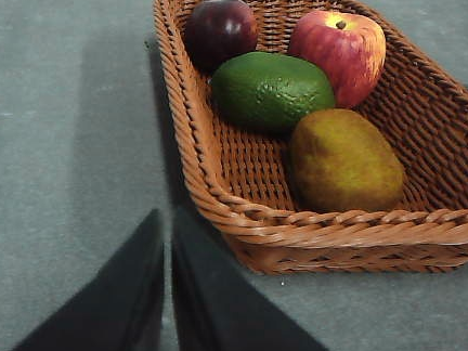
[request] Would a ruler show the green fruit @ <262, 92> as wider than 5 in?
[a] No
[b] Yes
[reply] [a]
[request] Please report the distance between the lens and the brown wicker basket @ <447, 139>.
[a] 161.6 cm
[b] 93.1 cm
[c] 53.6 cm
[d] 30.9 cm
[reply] [d]
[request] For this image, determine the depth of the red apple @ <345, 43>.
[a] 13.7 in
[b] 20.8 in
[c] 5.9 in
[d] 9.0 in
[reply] [a]
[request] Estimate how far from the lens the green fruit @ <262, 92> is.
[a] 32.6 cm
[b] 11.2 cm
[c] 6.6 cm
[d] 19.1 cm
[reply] [a]
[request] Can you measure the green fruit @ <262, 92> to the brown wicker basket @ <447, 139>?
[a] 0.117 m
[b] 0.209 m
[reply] [a]
